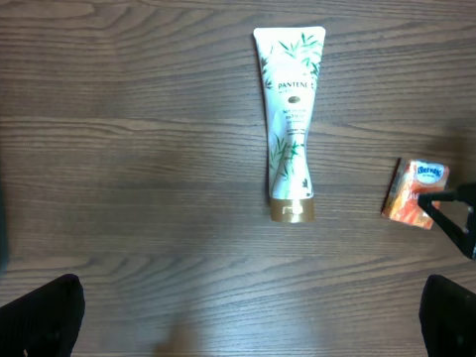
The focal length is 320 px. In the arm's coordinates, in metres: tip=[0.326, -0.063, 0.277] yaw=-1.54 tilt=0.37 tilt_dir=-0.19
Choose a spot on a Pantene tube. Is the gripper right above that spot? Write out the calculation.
Pantene tube: pixel (290, 46)
Going straight down, the gripper lands at: (223, 185)
Error right in the picture ≈ 0.069 m
Error up in the picture ≈ 0.153 m
Picture right, in the arm's axes = (cos(yaw), sin(yaw)) = (cos(-1.54), sin(-1.54)) = (0.031, -1.000)
Picture up, in the arm's axes = (-sin(yaw), cos(yaw)) = (1.000, 0.031)
Move = error right × picture right + error up × picture up = 0.069 × (0.031, -1.000) + 0.153 × (1.000, 0.031) = (0.155, -0.064) m
Target = tip + move = (0.326, -0.063) + (0.155, -0.064) = (0.481, -0.127) m
Distance to move = √(0.155² + (-0.064)²) = 0.168 m
Lined up (within 0.02 m)? 0.168 ≥ 0.02, so no
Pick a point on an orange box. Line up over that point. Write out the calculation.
Orange box: pixel (419, 175)
Going straight down, the gripper lands at: (223, 185)
Error right in the picture ≈ 0.224 m
Error up in the picture ≈ 0.016 m
Picture right, in the arm's axes = (cos(yaw), sin(yaw)) = (cos(-1.54), sin(-1.54)) = (0.031, -1.000)
Picture up, in the arm's axes = (-sin(yaw), cos(yaw)) = (1.000, 0.031)
Move = error right × picture right + error up × picture up = 0.224 × (0.031, -1.000) + 0.016 × (1.000, 0.031) = (0.023, -0.224) m
Target = tip + move = (0.326, -0.063) + (0.023, -0.224) = (0.349, -0.287) m
Distance to move = √(0.023² + (-0.224)²) = 0.225 m
Lined up to begin with (within 0.02 m)? 0.225 ≥ 0.02, so no
